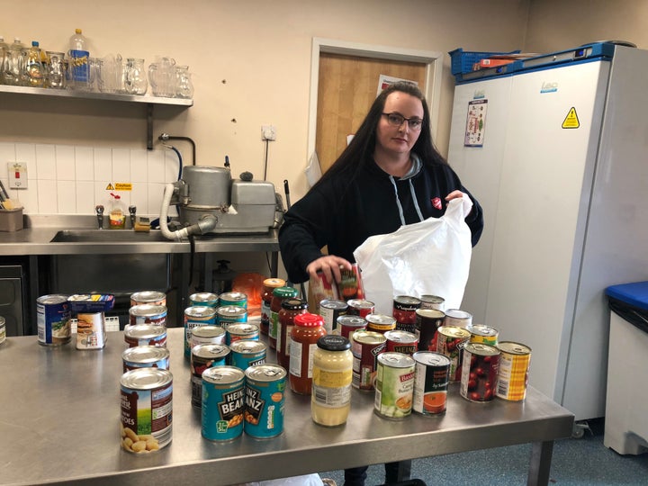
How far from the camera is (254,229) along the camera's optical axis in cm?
287

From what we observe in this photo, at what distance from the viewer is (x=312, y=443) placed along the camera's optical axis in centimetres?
90

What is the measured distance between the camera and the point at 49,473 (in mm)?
784

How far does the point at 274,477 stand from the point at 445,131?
307 cm

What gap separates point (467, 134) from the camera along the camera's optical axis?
10.5 ft

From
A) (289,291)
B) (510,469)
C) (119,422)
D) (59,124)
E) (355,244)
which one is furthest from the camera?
(59,124)

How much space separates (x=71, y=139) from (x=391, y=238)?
2.27 meters

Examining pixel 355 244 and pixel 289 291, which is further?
pixel 355 244

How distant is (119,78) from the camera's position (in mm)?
2791

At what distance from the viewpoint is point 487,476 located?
2201mm

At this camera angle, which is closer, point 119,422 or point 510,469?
point 119,422

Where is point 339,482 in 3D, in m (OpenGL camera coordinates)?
(0.06, -0.96, -2.11)

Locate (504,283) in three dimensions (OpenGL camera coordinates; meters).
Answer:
(0.98, -0.22, -2.84)

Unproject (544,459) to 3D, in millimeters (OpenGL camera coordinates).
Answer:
(457, -448, -1084)

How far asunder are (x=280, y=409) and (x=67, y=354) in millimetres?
592

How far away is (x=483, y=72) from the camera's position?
305cm

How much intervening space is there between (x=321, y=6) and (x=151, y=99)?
122 centimetres

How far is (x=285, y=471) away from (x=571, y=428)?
0.59m

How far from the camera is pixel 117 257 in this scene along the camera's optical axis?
104 inches

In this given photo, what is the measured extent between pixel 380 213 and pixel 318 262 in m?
0.44

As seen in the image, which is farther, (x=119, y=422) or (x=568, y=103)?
(x=568, y=103)

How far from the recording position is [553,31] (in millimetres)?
3377

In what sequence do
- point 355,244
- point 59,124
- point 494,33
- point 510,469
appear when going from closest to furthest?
point 355,244 < point 510,469 < point 59,124 < point 494,33
